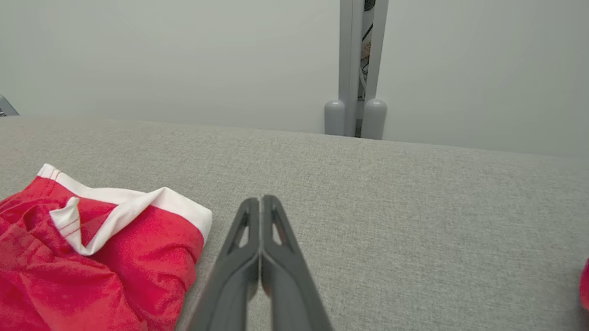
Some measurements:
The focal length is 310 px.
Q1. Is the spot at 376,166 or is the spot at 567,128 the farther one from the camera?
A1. The spot at 567,128 lies farther out.

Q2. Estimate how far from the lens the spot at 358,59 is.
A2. I'd estimate 0.543 m.

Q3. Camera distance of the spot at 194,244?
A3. The camera is 0.207 m from the spot at 194,244.

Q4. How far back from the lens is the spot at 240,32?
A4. 0.540 m from the camera.

